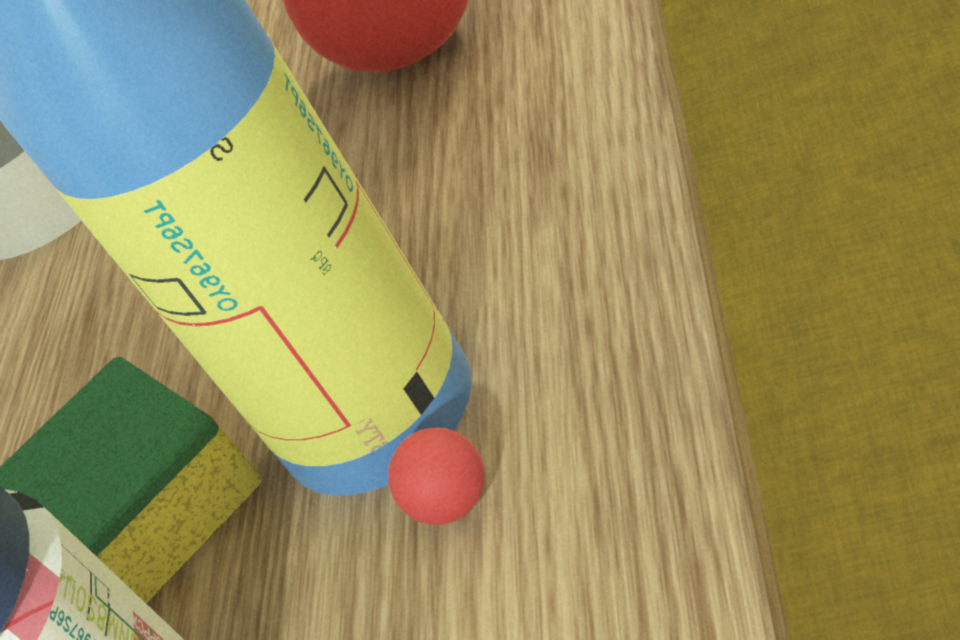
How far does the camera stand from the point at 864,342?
4.383 ft

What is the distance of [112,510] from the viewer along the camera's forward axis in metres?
0.385

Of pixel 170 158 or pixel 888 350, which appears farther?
pixel 888 350

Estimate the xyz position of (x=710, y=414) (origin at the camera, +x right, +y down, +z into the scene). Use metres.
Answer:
(0.062, 0.026, 0.364)

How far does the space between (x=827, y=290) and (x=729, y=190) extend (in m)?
0.216

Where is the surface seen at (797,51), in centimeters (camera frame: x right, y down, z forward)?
(39.9, -33.8, 169.0)

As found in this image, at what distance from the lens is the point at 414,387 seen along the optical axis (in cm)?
38.2

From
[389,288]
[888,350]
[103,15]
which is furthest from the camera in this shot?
[888,350]

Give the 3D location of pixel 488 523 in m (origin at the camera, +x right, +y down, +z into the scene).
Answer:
(0.002, 0.056, 0.370)

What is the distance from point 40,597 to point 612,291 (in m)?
0.200

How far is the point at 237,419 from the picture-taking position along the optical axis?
17.42 inches

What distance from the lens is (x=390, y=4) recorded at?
50.5 centimetres

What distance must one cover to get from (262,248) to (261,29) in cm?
5.4

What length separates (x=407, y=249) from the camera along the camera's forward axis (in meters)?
0.468

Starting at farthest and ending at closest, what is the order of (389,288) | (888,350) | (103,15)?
(888,350), (389,288), (103,15)

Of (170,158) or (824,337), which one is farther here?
(824,337)

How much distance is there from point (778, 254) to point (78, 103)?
123.6 cm

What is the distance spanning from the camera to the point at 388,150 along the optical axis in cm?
51.5

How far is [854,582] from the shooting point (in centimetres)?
116.3

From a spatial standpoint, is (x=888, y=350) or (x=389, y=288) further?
(x=888, y=350)

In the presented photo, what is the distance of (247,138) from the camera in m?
0.321

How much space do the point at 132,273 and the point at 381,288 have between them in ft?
0.216

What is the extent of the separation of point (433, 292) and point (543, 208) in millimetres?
47
